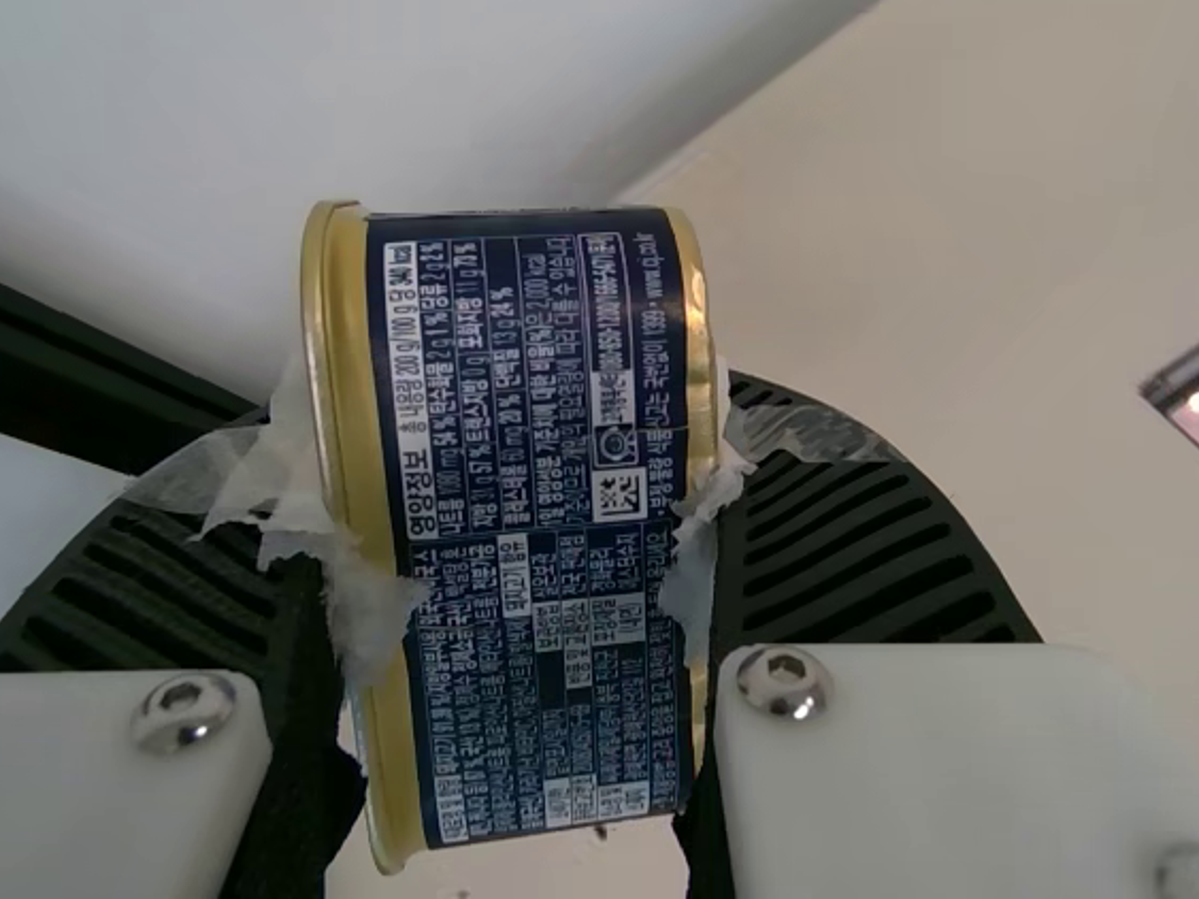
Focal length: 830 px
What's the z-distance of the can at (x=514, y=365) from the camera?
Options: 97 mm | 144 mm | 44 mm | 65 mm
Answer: 97 mm
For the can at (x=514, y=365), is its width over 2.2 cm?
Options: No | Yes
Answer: Yes
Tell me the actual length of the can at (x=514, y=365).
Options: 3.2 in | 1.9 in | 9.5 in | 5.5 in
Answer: 3.2 in
